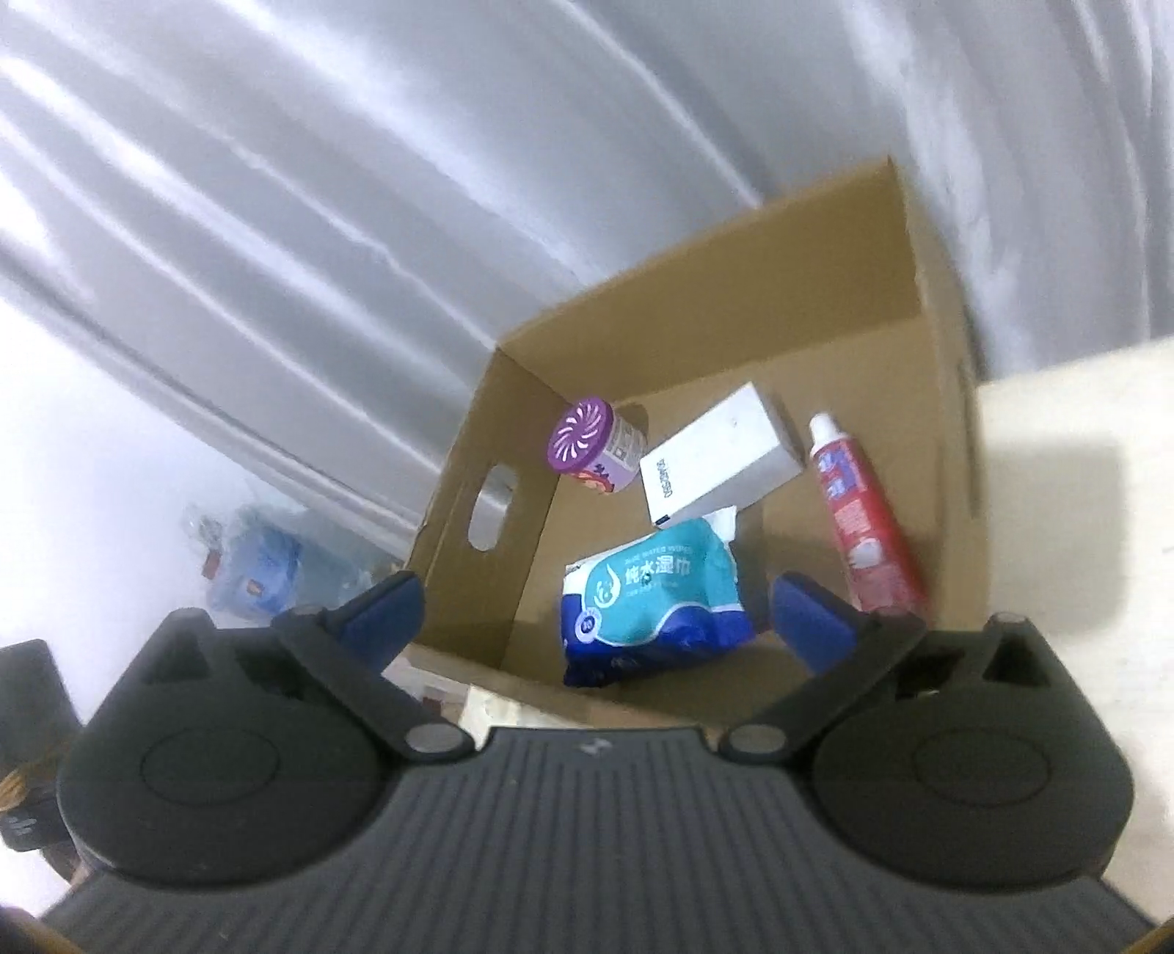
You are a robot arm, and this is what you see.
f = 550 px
Operator: Which way, left or right, should the cardboard box at (829,299) be dragged across the image to reach the purple-lidded jar?
Robot: Left.
Operator: with the white box at (735,452) as reference, is the cardboard box at (829,299) up or down in the image
Robot: Up.
Operator: In the image, going from the cardboard box at (829,299) to the purple-lidded jar, is the direction up or down?
Robot: Down.
